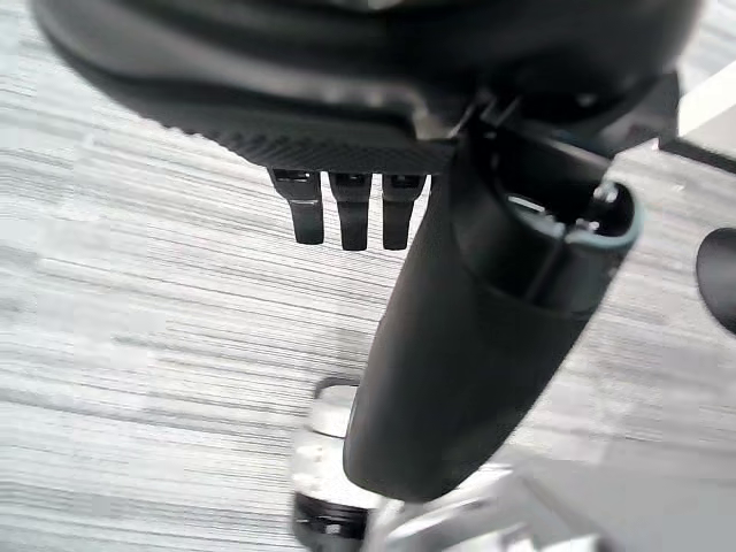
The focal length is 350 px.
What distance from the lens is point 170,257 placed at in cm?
50.9

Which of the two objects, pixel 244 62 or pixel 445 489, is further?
pixel 445 489

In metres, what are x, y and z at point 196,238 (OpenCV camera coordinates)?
(-0.280, -0.075, 0.518)

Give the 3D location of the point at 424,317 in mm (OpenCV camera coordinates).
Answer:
(7, 5, 62)

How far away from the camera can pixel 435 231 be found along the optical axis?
0.057 m

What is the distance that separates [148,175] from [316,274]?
0.288 m

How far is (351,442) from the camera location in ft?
0.314

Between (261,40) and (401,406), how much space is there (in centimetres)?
6.6

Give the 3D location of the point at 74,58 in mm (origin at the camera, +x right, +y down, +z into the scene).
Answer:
(-42, -31, 46)

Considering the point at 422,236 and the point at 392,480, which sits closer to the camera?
the point at 422,236

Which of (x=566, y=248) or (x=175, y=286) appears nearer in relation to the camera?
(x=566, y=248)

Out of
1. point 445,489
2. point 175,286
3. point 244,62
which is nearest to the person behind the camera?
point 244,62

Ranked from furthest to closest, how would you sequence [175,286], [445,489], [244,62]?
[175,286]
[445,489]
[244,62]

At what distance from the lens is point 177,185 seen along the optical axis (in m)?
0.525

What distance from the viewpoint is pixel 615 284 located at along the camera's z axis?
0.611 m

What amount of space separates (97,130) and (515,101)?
0.680 metres

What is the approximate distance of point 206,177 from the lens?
1.754 ft

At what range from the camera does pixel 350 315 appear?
530 mm

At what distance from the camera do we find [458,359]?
0.062m

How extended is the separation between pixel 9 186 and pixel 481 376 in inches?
28.12

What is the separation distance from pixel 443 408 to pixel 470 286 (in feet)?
0.092

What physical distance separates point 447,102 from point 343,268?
0.498 metres

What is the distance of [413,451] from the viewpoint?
0.256 ft
